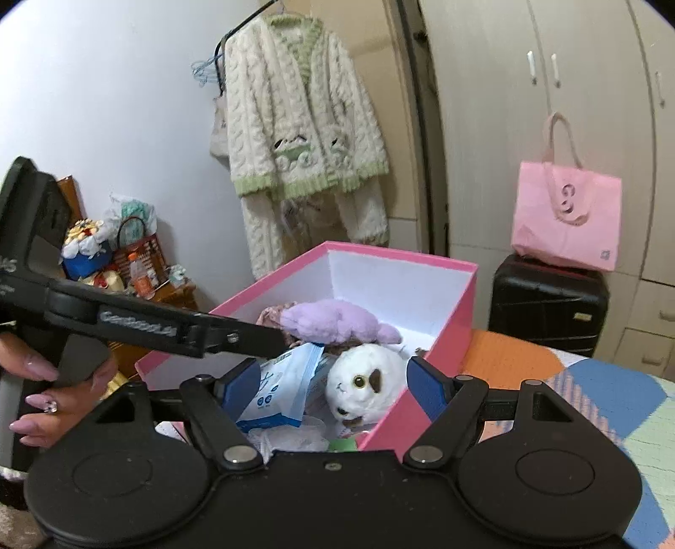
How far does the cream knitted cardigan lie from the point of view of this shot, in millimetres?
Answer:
The camera is separated from the cream knitted cardigan by 871 millimetres.
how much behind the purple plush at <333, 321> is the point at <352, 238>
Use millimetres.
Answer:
Measured from the camera, the point at <352, 238> sits behind the purple plush at <333, 321> by 998 millimetres.
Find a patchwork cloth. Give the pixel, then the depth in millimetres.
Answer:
<591, 388>, 250 millimetres
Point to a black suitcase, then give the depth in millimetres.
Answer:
<548, 303>, 681 millimetres
